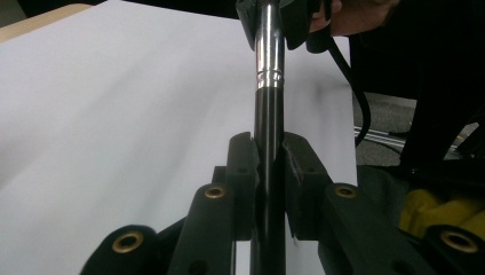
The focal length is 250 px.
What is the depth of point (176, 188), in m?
0.202
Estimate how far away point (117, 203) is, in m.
0.189
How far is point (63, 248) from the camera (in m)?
0.162
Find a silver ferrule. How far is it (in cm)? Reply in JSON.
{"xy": [270, 37], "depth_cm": 11.0}
